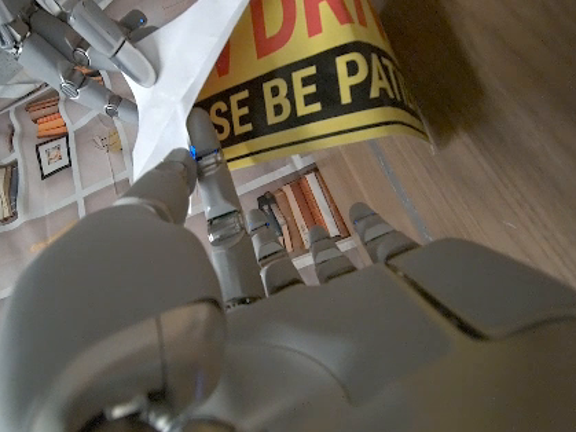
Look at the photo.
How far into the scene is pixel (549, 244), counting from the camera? 7.2 inches.
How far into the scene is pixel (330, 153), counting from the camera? 19.3 inches.
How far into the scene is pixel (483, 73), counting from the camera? 6.8 inches.
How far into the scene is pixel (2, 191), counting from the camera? 27.4 inches.
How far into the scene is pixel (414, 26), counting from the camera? 8.1 inches.
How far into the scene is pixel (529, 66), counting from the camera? 5.9 inches.
